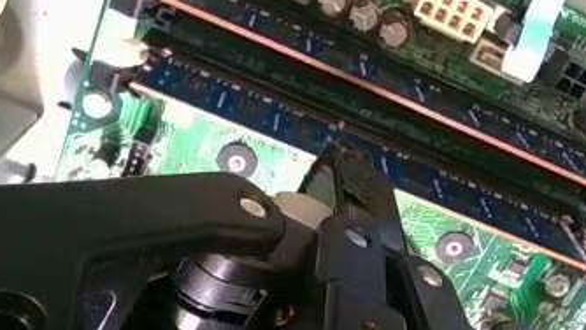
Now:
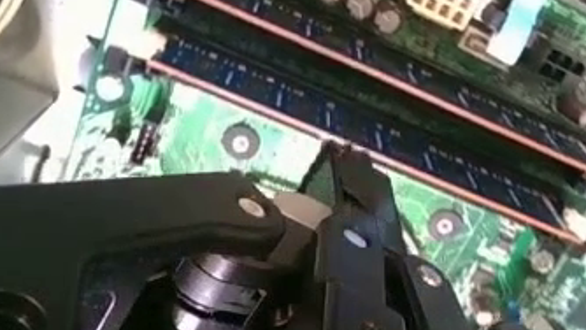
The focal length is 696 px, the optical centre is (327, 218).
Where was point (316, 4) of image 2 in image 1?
[317, 15]
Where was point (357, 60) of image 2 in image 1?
[360, 76]
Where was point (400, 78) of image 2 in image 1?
[407, 95]
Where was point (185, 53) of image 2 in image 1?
[173, 72]
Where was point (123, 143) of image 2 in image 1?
[112, 163]
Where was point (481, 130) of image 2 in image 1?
[493, 150]
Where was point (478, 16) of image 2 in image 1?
[491, 28]
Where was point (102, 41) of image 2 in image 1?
[88, 55]
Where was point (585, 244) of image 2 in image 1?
out of view
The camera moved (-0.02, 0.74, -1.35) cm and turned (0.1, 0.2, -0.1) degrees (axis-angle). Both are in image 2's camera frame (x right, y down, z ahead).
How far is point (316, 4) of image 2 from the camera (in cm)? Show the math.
Same point in image 1: (317, 15)
Lens distortion: small
With the camera's turn undone = (317, 15) rotated by (-0.1, -0.2, 0.1) degrees = (315, 16)
Shift in y = 16 − 4 = 12 px
Pixels from centre = 16 − 218 = -202 px
Depth = (focal length × move down − pixels from centre × move ahead) / shift = (696 × 0.74 − (-202) × (-1.35)) / 12 = (515.04 − 272.7) / 12 = 242.34 / 12 = 20.2 cm
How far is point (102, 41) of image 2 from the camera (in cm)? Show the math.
Same point in image 1: (88, 55)
Lens distortion: small
With the camera's turn undone = (88, 55) rotated by (-0.1, -0.2, 0.1) degrees = (86, 56)
Shift in x = 86 − 102 = -16 px
Pixels from centre = 86 − 327 = -241 px
Depth = (focal length × move right − pixels from centre × move ahead) / shift = (696 × (-0.02) − (-241) × (-1.35)) / (-16) = (-13.92 − 325.35) / (-16) = -339.27 / (-16) = 21.2 cm
